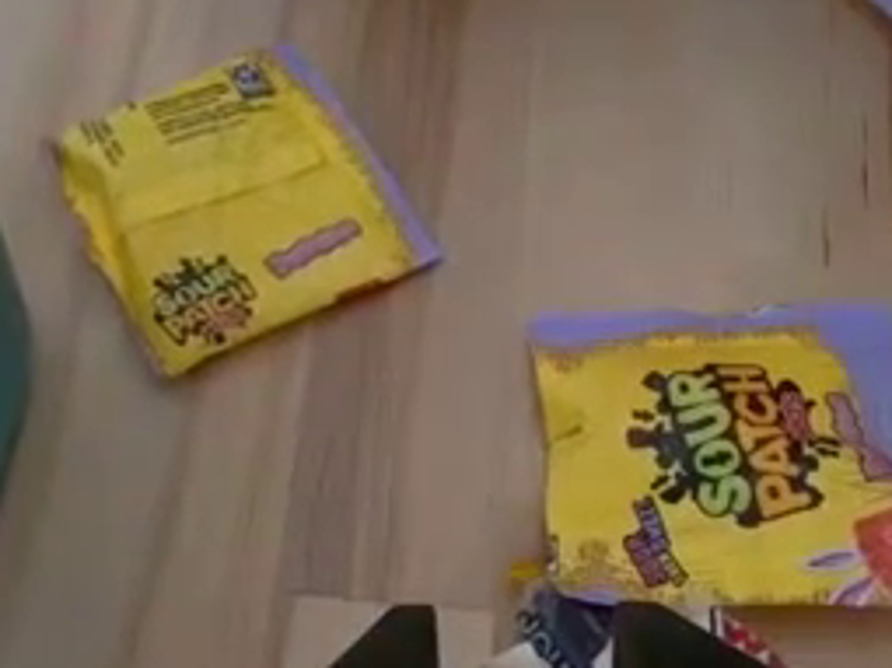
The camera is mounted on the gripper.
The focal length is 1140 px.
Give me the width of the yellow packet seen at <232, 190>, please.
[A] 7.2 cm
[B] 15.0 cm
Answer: A
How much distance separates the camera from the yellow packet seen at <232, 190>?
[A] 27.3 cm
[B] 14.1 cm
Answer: A
